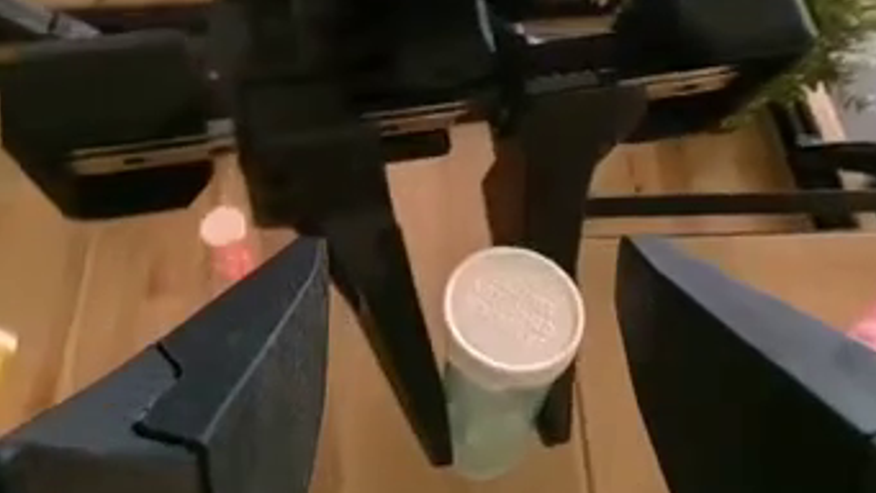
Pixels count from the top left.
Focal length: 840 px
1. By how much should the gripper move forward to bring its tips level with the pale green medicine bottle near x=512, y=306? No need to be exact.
4 cm
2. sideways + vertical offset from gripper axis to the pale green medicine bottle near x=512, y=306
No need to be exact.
Right: 1 cm / down: 3 cm
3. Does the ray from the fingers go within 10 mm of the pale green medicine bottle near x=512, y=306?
No
